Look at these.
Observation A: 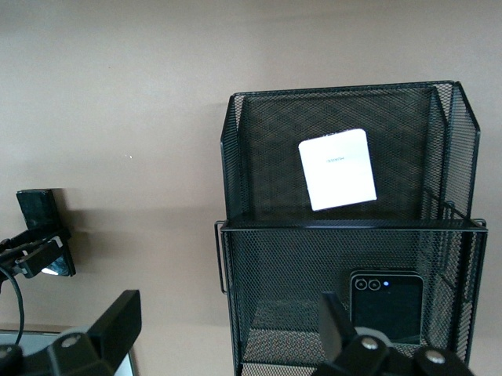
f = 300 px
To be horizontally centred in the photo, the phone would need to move left.
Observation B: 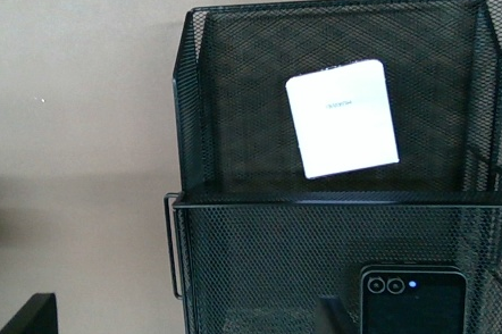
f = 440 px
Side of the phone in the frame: right.
